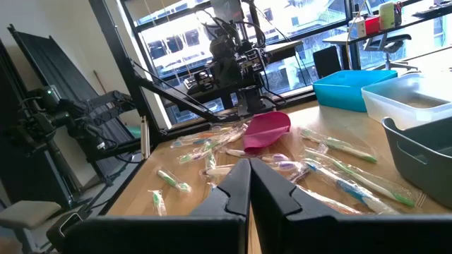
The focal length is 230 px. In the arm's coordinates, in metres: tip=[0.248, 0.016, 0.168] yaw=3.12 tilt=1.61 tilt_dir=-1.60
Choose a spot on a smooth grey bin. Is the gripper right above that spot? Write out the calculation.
Smooth grey bin: at (426, 165)
Spot straight below the gripper: below the image
Error right in the image ≈ 0.178 m
Error up in the image ≈ 0.134 m
Image right, in the arm's axes = (cos(yaw), sin(yaw)) = (cos(3.12), sin(3.12)) = (-1.000, 0.022)
Image up, in the arm's axes = (-sin(yaw), cos(yaw)) = (-0.022, -1.000)
Move = error right × image right + error up × image up = 0.178 × (-1.000, 0.022) + 0.134 × (-0.022, -1.000) = (-0.181, -0.130) m
Goal = tip + move = (0.248, 0.016) + (-0.181, -0.130) = (0.067, -0.114) m
Length of the move = √((-0.181)² + (-0.130)²) = 0.223 m
Lined up (within 0.02 m)? 0.223 ≥ 0.02, so no
